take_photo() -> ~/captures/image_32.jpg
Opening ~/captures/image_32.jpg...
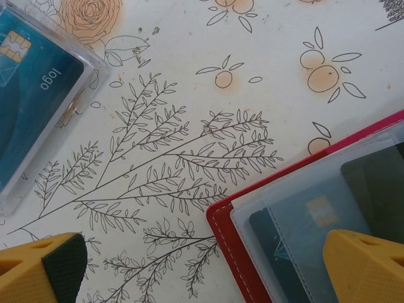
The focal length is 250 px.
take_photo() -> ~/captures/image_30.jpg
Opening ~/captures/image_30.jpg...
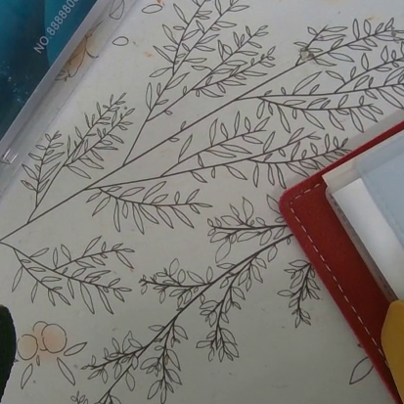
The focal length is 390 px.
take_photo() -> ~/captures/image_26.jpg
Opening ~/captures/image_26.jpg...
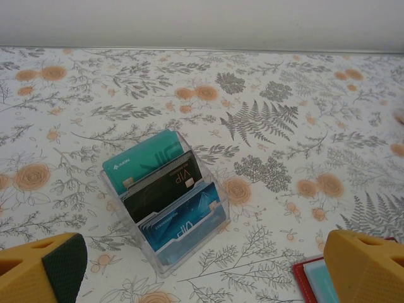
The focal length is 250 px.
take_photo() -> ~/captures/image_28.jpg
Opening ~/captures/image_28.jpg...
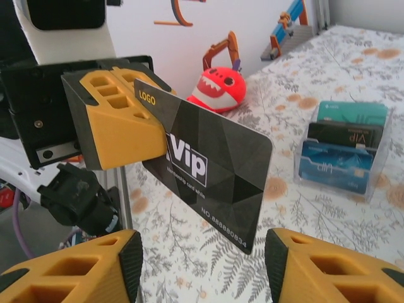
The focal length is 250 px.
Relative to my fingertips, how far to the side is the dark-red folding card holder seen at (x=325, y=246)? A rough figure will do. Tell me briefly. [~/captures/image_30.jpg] Something like 3 cm right.
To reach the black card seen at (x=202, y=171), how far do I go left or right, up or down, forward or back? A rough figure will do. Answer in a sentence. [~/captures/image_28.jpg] Go 0 cm left, 2 cm up and 2 cm forward.
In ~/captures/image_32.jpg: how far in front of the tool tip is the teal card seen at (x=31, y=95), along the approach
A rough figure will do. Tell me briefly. 5 cm forward.
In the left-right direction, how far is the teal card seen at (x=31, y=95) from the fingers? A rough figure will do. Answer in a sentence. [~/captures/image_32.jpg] It's 8 cm left.
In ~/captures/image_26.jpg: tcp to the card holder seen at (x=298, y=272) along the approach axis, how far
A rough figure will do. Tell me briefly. Something like 13 cm.
